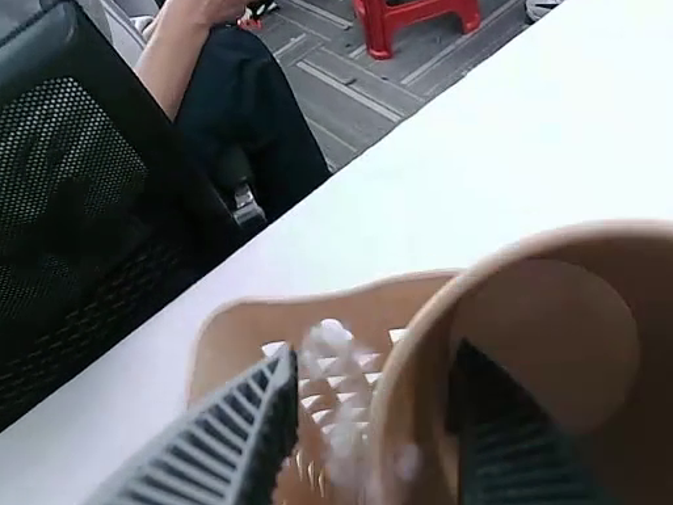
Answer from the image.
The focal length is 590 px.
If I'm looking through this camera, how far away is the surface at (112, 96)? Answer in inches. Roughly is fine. 16in.
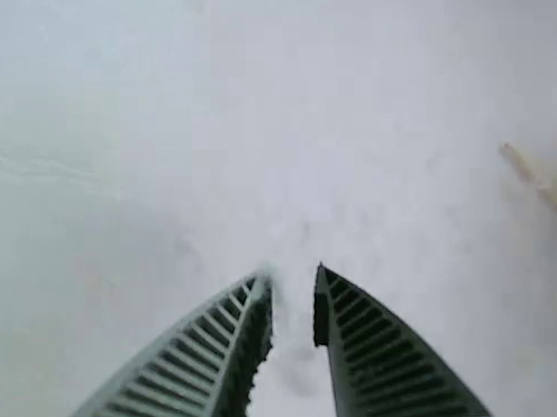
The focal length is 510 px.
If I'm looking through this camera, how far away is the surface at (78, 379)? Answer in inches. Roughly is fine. 11in.
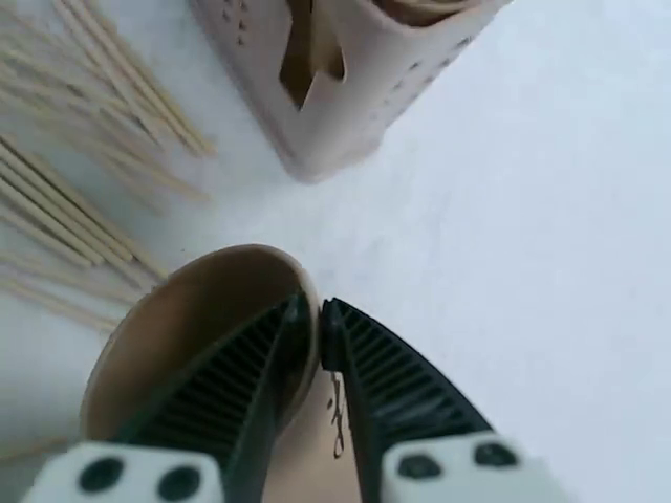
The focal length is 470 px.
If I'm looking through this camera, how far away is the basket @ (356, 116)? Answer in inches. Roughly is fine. 9in.
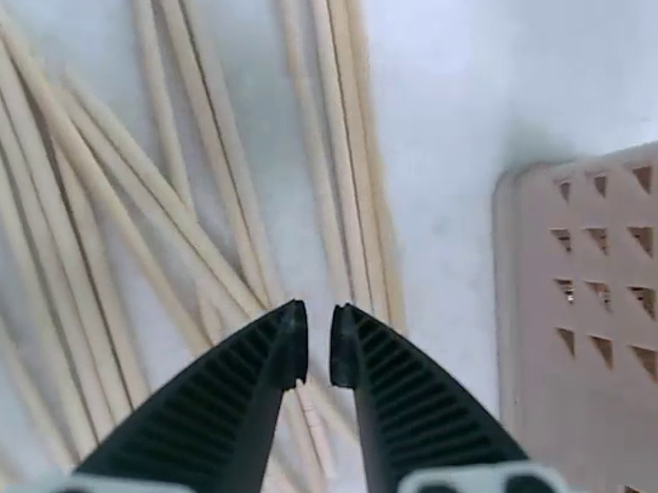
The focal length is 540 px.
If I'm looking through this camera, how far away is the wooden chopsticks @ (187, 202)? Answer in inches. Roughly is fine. 7in.
